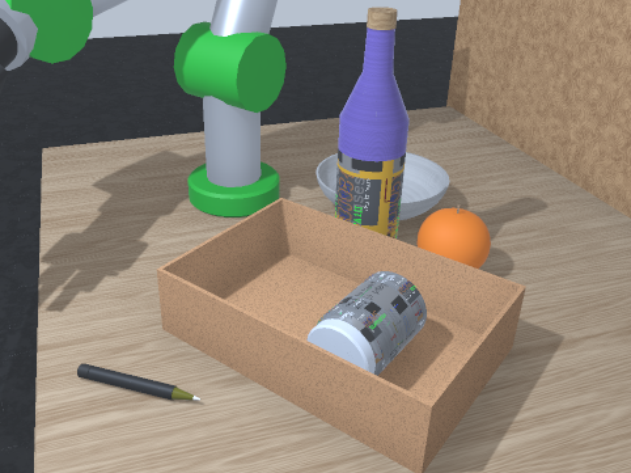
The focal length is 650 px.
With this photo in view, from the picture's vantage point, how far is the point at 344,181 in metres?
0.726

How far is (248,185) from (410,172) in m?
0.247

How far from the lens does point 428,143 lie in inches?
45.04

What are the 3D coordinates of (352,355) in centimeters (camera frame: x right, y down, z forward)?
(3.2, 10.4, 57.3)

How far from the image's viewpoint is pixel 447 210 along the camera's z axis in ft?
2.512

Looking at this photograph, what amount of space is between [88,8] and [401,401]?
0.526 m

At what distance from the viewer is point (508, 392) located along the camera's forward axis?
2.029 feet

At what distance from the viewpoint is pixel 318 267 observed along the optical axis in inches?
30.87

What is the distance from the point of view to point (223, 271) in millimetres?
727

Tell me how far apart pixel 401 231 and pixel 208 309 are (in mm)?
344

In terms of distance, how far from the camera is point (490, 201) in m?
0.958

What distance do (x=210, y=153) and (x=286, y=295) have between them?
25.9 centimetres

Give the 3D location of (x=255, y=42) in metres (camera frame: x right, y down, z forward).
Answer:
(-0.073, -0.239, 0.790)

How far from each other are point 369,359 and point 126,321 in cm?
27.5

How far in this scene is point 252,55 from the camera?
792mm

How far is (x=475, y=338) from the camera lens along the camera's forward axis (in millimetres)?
680

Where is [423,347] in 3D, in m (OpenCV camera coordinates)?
(0.109, 0.112, 0.664)
